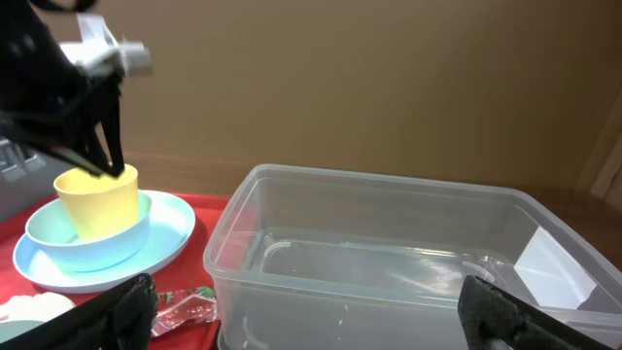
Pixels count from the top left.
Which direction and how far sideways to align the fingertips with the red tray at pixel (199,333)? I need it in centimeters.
Left by 9.4 cm.
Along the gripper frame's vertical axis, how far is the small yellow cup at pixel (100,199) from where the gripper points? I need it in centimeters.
Down by 8.4 cm.
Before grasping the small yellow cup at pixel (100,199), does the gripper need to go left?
Yes.
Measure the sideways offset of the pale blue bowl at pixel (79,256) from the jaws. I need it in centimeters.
Left by 22.2 cm.
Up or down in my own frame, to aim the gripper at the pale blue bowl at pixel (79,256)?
Down.
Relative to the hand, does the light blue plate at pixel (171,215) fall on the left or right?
Left.
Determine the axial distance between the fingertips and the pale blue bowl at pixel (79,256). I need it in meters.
About 0.167 m.
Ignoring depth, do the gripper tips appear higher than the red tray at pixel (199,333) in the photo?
Yes.
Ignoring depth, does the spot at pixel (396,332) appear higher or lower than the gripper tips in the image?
Lower.
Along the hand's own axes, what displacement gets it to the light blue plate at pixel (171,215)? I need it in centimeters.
Left by 18.5 cm; down by 15.5 cm; forward by 28.7 cm.
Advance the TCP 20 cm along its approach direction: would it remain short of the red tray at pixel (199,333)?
No.
